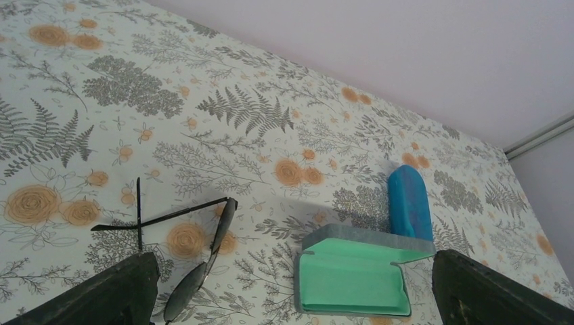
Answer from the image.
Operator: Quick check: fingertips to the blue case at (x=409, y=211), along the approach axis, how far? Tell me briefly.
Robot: Roughly 11.9 inches.
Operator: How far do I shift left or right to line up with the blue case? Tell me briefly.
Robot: About 7.0 inches right, I think.
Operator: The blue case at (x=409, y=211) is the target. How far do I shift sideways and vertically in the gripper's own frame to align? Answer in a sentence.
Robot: You'd move 7.0 inches right and 7.3 inches down.
